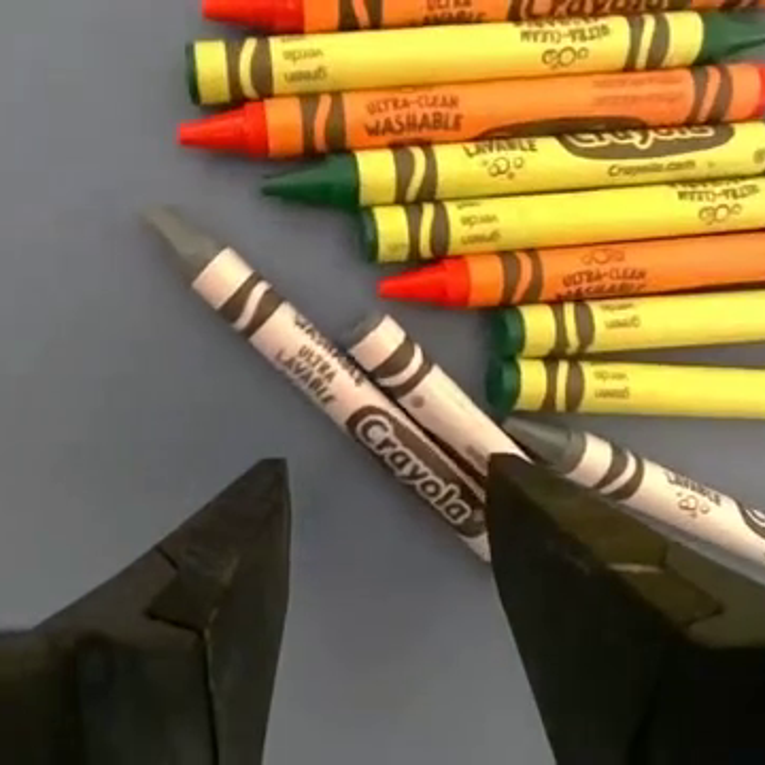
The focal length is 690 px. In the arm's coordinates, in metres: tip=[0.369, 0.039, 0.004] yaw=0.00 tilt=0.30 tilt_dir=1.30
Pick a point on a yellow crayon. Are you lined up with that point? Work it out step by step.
Yellow crayon: pixel (258, 66)
Where the gripper would land: (380, 486)
Gap right in the picture ≈ -0.020 m
Gap up in the picture ≈ 0.064 m
Picture right, in the arm's axes = (cos(yaw), sin(yaw)) = (cos(0.00), sin(0.00)) = (1.000, 0.000)
Picture up, in the arm's axes = (-sin(yaw), cos(yaw)) = (0.000, 1.000)
Move = gap right * picture right + gap up * picture up = -0.020 * (1.000, 0.000) + 0.064 * (0.000, 1.000) = (-0.020, 0.064) m
Goal = tip + move = (0.369, 0.039) + (-0.020, 0.064) = (0.349, 0.103) m
Distance to move = sqrt((-0.020)^2 + 0.064^2) = 0.067 m
Lined up (within 0.02 m)? 0.067 >= 0.02, so no
